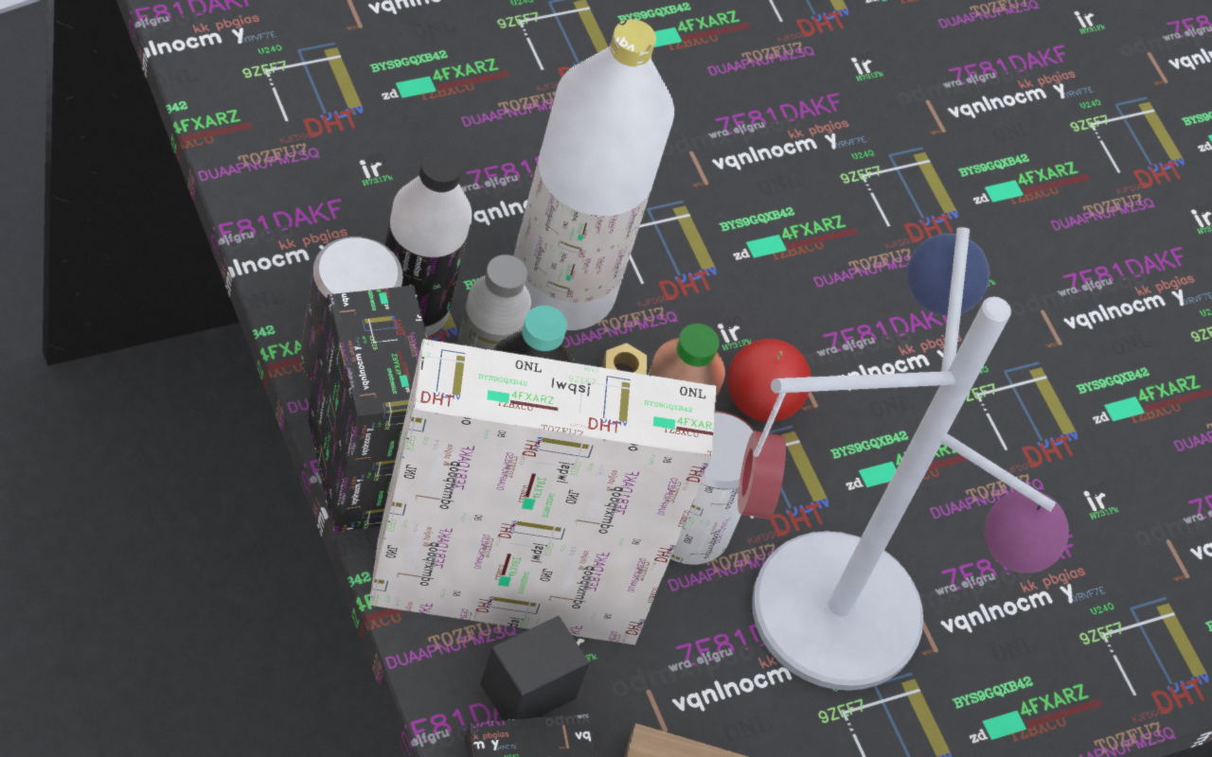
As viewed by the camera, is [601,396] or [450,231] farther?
[450,231]

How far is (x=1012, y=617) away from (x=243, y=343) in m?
1.229

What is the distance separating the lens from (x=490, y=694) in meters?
1.982

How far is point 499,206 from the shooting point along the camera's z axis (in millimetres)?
2231

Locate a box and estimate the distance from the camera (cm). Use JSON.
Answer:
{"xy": [363, 397], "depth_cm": 191.3}

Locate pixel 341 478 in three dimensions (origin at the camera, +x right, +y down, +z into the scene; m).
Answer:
(-0.191, 0.072, 1.986)

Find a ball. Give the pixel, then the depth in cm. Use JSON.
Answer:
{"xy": [1025, 533], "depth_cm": 184.6}

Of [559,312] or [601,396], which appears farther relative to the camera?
[559,312]

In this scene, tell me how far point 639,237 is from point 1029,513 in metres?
0.510

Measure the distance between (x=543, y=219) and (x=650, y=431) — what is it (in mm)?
320

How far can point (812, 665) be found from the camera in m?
2.037

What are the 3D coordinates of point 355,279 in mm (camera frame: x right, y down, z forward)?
(-183, -72, 2019)

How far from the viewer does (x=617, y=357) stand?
215.8 cm

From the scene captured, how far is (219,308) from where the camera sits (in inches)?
120.23

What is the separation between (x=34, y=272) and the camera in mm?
3083

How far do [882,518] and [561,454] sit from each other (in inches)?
10.25

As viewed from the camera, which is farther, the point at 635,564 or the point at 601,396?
the point at 635,564

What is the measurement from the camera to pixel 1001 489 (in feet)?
7.115

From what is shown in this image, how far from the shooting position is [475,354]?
1819 mm
